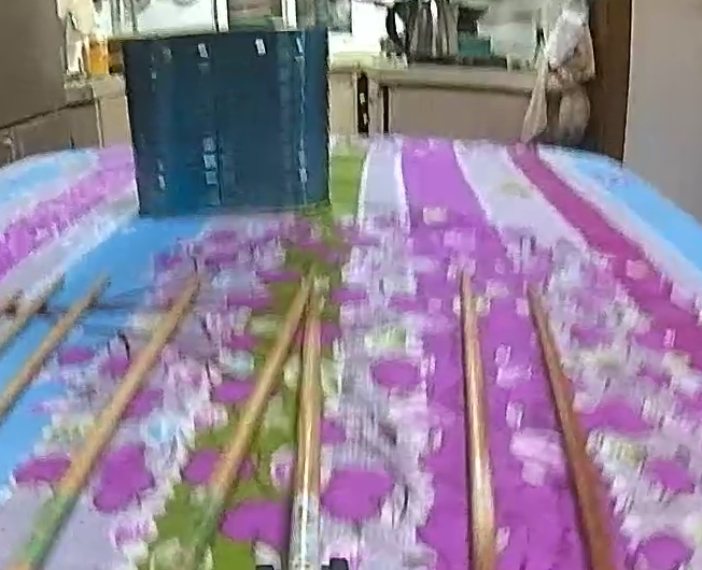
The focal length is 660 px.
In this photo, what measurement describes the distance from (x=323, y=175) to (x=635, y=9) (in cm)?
132.7

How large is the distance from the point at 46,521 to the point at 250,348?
126mm

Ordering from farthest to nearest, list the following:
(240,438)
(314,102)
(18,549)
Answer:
(314,102)
(240,438)
(18,549)

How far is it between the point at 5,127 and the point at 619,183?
1.074 m

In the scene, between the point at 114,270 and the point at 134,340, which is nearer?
the point at 134,340

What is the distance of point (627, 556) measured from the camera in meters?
0.167

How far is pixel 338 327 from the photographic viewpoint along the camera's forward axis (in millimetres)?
304

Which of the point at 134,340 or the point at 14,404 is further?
the point at 134,340

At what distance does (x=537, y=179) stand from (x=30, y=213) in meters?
0.476

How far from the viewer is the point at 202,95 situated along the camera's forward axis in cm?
45.2

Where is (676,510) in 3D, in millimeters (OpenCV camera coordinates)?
(107, 67, 186)

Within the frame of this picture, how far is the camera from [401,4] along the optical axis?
1.880 metres

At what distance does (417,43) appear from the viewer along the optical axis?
74.22 inches

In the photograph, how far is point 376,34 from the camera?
3580 mm

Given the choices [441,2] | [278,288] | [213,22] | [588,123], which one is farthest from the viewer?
[213,22]

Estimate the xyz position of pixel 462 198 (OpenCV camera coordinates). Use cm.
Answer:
(9.2, -7.3, 54.1)

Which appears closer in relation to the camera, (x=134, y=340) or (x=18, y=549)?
(x=18, y=549)

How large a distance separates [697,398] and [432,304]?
13.7 cm

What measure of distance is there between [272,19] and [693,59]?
2.669m

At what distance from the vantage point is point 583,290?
358 mm

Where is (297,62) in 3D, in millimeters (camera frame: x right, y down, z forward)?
(-35, -158, 447)

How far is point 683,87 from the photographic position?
1.493 metres

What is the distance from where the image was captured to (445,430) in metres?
0.227
